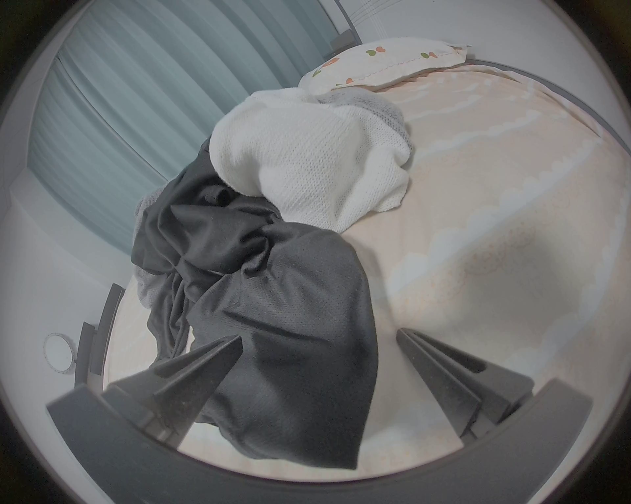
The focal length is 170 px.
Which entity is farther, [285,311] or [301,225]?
[301,225]

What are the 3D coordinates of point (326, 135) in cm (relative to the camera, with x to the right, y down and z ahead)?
(0.8, -7.8, 10.0)

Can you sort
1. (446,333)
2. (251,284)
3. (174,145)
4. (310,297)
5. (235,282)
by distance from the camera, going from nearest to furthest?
1. (446,333)
2. (310,297)
3. (251,284)
4. (235,282)
5. (174,145)

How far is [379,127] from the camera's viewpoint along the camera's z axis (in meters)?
0.105

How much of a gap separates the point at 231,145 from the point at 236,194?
5.5cm

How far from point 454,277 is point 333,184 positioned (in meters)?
0.092

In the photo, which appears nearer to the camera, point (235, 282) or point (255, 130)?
point (255, 130)

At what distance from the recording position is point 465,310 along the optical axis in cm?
6.2

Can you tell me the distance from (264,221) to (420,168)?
0.134 m

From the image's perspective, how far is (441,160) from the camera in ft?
0.360

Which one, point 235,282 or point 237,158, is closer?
point 237,158

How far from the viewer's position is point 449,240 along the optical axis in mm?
82

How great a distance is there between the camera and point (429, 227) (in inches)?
3.63

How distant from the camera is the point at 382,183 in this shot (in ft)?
0.355

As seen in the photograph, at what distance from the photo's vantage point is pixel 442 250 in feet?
0.268

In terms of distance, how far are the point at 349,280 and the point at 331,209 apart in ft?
0.179

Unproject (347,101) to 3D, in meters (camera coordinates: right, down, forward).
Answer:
(0.027, -0.125, 0.110)

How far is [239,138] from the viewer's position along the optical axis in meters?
0.100

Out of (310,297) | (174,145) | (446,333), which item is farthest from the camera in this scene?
(174,145)

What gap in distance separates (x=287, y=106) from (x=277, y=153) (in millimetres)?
40

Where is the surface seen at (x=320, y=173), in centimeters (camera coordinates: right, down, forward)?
(0.4, -5.3, 10.8)

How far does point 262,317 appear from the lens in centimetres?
10.3

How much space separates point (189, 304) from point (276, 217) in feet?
0.507
